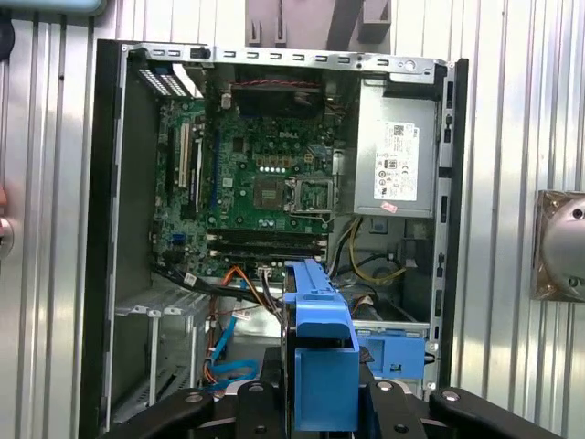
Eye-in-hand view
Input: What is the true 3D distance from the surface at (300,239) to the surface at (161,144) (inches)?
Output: 9.2 inches
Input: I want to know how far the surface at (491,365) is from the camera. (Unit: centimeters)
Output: 52.6 centimeters, roughly.
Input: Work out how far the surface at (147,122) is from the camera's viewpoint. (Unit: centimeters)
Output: 45.5 centimeters or so.
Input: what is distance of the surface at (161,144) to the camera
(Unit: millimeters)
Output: I'd estimate 503 millimeters.
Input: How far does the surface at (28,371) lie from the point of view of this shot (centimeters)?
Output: It's about 52.3 centimeters away.
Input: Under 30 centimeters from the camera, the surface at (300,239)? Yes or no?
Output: no
